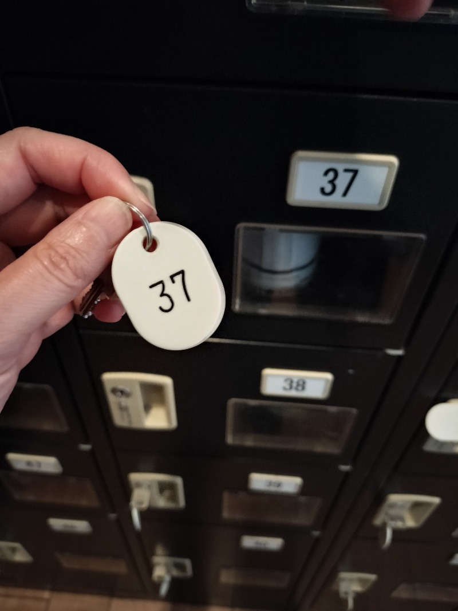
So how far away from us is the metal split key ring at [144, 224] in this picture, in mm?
about 241mm
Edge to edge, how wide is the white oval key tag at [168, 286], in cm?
about 3.5cm
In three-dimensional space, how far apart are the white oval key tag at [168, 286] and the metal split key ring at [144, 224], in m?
about 0.024m
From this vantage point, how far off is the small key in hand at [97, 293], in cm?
about 27.8cm
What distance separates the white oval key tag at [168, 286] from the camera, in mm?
about 249mm
